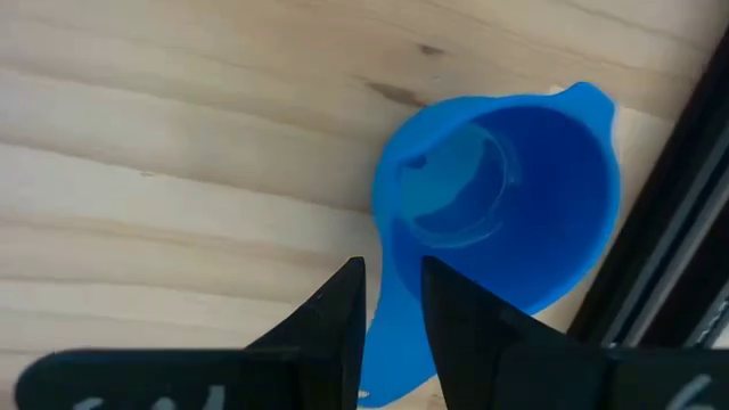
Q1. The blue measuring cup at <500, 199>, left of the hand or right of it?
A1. right

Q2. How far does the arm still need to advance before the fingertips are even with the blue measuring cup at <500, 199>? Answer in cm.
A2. 6.4

